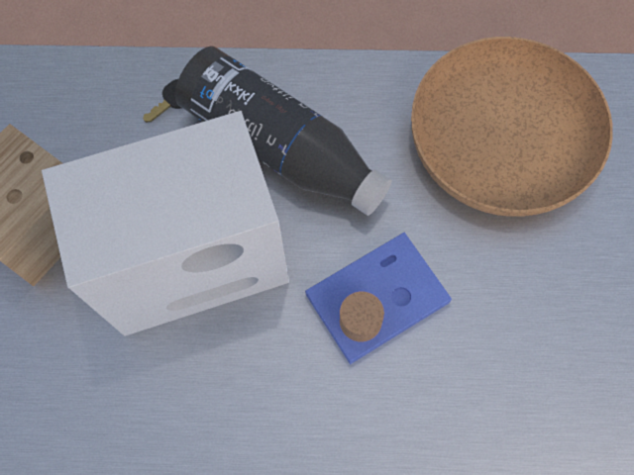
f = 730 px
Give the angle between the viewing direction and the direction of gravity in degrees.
21

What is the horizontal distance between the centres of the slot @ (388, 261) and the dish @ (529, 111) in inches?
5

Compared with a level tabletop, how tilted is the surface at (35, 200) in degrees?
0

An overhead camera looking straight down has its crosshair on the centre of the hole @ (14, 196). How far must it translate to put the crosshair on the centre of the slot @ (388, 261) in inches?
10

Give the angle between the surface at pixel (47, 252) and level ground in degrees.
90

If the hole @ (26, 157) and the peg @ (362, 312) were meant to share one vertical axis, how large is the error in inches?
10

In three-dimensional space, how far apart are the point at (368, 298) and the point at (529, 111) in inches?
8

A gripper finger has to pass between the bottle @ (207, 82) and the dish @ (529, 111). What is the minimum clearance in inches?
1

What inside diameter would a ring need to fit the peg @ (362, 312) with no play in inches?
1

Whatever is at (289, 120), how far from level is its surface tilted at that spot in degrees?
2

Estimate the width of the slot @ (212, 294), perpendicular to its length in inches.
1

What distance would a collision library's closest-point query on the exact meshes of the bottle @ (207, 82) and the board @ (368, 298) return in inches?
1

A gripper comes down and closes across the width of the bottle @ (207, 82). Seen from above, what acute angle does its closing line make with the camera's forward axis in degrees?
37

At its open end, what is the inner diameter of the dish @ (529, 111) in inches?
6

